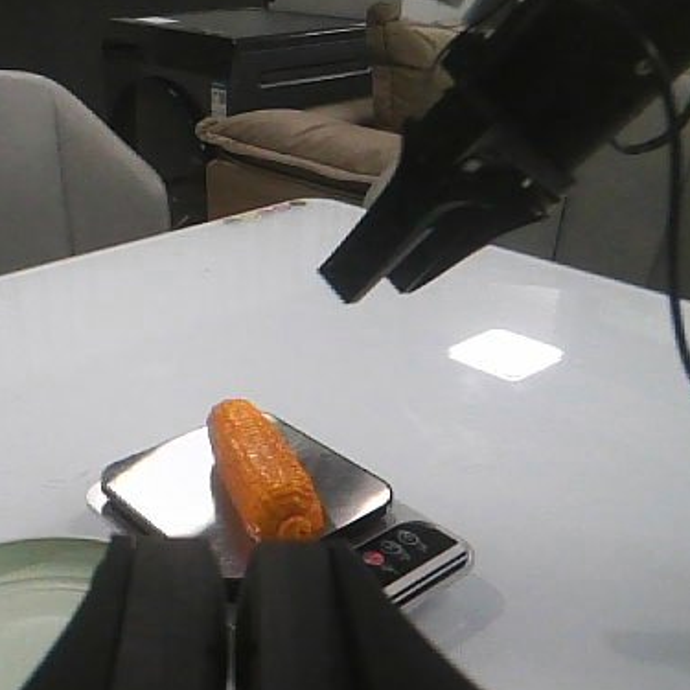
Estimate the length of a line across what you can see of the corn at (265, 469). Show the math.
Actual size: about 4.3 cm
Opposite edges: (226, 490), (295, 455)
Apparent size = sqrt((295 - 226)^2 + (490 - 455)^2) = 77 px
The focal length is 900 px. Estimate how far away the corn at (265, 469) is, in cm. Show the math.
Depth = focal length * actual size / apparent size = 900 * 4.3 / 77 = 50.3 cm
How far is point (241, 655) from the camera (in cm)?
9.7
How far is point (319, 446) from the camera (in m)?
0.582
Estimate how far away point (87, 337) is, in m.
0.826
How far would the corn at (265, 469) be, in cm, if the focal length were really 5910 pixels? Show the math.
Depth = focal length * actual size / apparent size = 5910 * 4.3 / 77 = 330.0 cm
